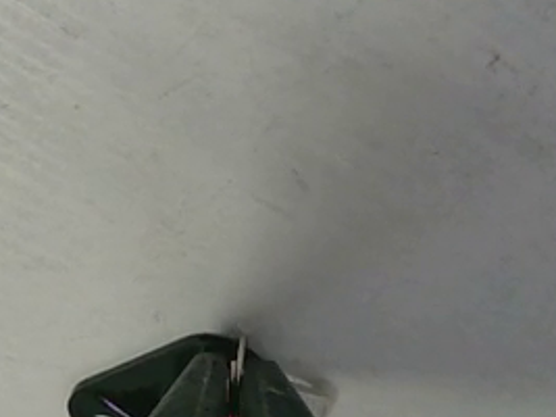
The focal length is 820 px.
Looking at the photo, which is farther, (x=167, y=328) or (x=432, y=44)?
(x=167, y=328)

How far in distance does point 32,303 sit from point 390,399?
2.75 inches

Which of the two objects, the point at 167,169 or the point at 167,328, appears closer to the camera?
the point at 167,169

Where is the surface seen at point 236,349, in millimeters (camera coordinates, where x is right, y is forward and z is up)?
(-8, 150, -26)

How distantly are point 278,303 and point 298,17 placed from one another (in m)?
0.054

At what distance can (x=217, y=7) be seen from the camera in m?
0.106

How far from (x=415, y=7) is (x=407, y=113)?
16mm

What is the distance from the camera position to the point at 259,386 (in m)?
0.121

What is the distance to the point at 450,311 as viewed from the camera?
0.451 ft

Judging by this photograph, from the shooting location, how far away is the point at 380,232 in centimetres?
12.8

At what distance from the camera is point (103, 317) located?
0.150 m

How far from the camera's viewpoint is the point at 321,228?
0.129m

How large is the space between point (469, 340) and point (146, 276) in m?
0.057

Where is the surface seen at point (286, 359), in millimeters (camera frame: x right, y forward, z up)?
(1, 152, -28)

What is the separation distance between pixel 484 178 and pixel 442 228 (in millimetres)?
11

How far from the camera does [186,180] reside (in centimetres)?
12.6

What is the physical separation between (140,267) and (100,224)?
0.036 ft

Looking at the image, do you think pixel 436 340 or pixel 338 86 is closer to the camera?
pixel 338 86

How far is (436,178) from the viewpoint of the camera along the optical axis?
12.0cm

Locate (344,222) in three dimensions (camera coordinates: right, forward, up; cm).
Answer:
(1.0, 12.7, -0.2)

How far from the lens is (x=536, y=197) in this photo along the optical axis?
120 mm

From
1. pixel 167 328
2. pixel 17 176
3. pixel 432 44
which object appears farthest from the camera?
pixel 167 328

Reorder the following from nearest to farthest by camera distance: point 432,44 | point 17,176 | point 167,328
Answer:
point 432,44, point 17,176, point 167,328
